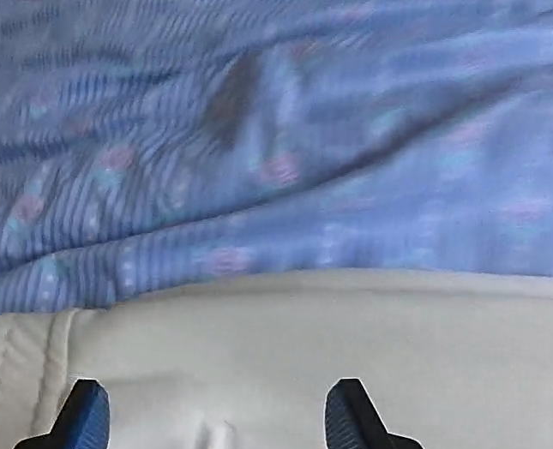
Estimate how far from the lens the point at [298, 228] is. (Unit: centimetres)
26.3
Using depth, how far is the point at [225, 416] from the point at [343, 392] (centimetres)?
12.4
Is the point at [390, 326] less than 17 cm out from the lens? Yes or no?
No
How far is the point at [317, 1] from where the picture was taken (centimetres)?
35.9
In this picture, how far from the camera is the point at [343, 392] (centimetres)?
11.0
